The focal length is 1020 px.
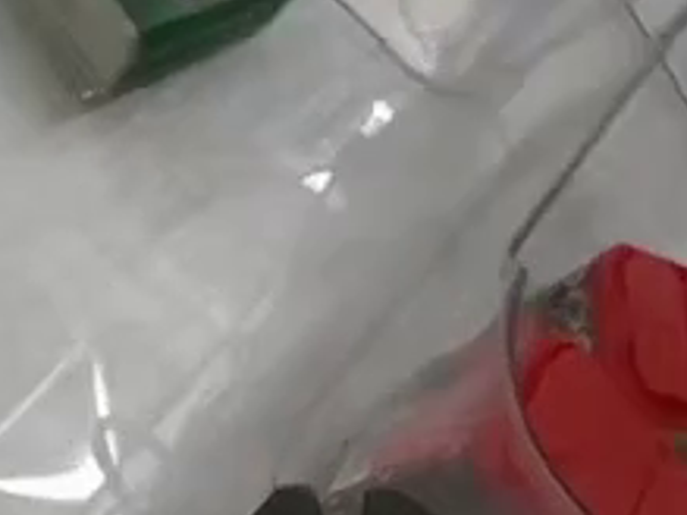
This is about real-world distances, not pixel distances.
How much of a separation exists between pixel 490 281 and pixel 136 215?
0.134m

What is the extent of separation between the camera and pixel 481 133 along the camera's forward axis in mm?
393

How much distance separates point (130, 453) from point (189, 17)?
12.4cm

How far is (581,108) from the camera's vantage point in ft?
1.430

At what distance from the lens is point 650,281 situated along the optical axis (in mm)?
262

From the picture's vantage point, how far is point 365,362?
316 millimetres

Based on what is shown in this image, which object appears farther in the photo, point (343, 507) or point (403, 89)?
point (403, 89)

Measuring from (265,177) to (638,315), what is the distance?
0.125 metres

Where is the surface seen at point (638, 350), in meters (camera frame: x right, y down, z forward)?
(0.069, 0.022, 0.244)

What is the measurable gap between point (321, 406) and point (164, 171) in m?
0.084

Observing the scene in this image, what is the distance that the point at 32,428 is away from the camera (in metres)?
0.246

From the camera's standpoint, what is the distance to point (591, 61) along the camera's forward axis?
0.454m

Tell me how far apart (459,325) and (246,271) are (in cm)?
8.2

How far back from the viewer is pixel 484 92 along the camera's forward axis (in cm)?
40.4

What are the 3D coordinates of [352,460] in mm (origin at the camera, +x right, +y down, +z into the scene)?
(2, 59, 294)

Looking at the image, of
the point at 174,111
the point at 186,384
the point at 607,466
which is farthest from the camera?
the point at 174,111

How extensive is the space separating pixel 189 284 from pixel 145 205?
2.6 cm

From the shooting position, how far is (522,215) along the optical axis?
38.7cm

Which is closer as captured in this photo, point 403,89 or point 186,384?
point 186,384

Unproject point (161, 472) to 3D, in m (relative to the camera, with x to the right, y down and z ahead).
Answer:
(-0.048, 0.057, 0.261)

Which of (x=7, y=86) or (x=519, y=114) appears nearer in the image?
(x=7, y=86)

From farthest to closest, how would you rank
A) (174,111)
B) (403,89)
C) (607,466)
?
1. (403,89)
2. (174,111)
3. (607,466)

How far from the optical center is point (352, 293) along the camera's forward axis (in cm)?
32.4
